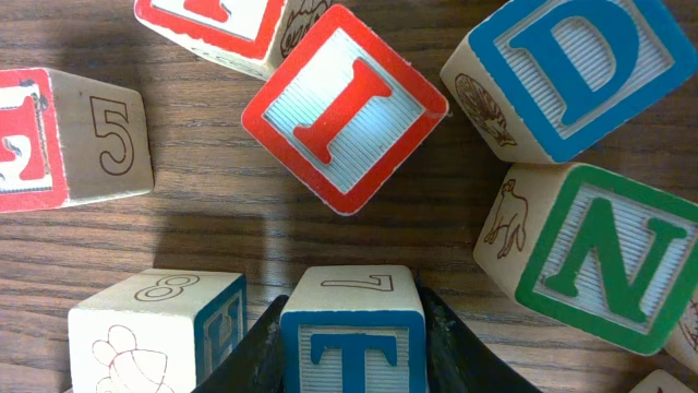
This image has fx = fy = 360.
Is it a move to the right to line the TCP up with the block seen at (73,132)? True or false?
False.
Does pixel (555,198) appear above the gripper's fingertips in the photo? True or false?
True.
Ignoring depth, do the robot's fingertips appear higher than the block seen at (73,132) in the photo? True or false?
False.
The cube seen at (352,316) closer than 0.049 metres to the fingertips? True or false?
True.
